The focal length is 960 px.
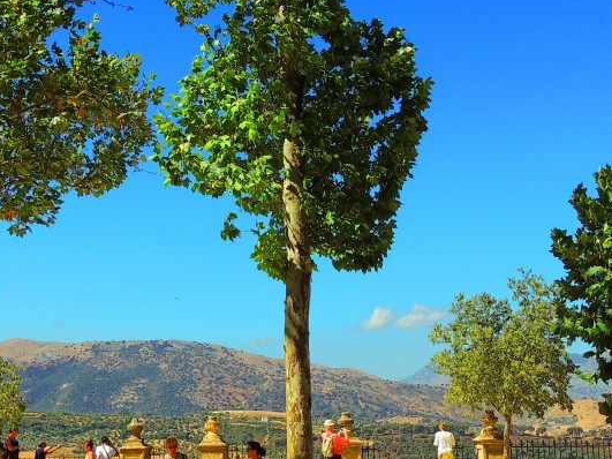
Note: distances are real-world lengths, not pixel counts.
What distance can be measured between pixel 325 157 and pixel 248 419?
204 feet

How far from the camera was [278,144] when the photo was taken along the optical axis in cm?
1312

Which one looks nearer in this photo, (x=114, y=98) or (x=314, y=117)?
(x=314, y=117)

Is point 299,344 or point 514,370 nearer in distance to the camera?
point 299,344

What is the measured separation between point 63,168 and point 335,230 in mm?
7301

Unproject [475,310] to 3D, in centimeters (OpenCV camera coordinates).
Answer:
(517, 248, 3008)

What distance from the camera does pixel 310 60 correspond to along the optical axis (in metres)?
12.4

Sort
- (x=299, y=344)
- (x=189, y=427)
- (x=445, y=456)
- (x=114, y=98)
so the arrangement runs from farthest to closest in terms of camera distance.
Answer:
(x=189, y=427) > (x=445, y=456) > (x=114, y=98) > (x=299, y=344)

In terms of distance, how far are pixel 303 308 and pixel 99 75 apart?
7100 millimetres

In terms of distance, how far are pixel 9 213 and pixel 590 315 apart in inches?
441

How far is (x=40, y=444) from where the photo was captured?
2491cm

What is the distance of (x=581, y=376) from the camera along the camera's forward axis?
64.8 feet

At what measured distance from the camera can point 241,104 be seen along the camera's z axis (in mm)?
12462

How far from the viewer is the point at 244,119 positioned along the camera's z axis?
40.9 ft

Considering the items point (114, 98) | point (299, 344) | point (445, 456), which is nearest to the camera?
point (299, 344)

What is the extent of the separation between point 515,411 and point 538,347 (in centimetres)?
211

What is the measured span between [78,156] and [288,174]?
22.2 ft

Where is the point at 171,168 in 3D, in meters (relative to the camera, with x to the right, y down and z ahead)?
(-1.87, -0.84, 13.13)

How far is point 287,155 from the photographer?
12.9 meters

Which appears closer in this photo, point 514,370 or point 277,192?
point 277,192

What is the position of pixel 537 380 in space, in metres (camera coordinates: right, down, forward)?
(6.39, 4.15, 27.39)

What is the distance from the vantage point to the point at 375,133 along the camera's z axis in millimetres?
13032

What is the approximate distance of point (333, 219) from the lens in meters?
12.6
